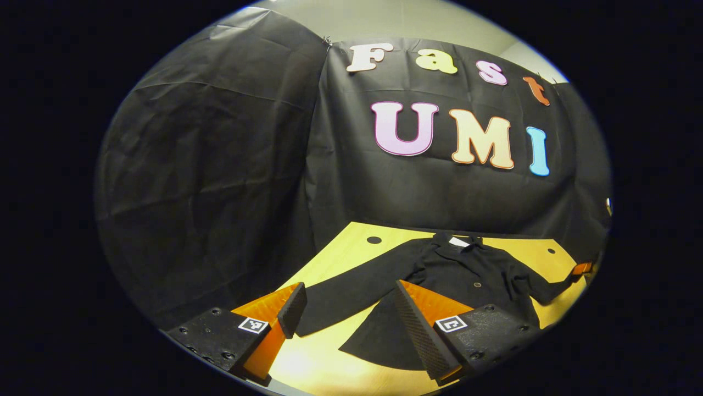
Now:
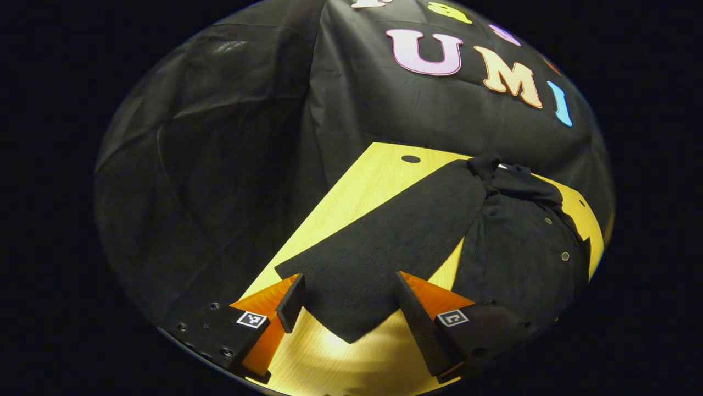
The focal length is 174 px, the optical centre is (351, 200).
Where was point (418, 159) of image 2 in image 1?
[380, 240]
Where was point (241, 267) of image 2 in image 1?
[236, 304]
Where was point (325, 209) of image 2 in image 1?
[299, 277]
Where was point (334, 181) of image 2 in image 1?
[320, 246]
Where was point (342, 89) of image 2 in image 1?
[331, 169]
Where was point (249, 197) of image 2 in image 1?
[249, 255]
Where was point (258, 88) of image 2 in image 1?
[263, 170]
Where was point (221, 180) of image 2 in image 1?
[231, 240]
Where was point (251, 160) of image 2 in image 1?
[253, 228]
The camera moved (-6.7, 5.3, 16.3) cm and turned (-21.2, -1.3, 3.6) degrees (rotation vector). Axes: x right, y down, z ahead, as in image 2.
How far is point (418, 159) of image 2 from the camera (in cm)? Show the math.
In image 1: (380, 240)
Lens distortion: too large to triangulate
Depth: about 40.9 cm
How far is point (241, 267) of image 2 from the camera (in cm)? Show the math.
In image 1: (236, 304)
Lens distortion: too large to triangulate
Depth: about 42.6 cm
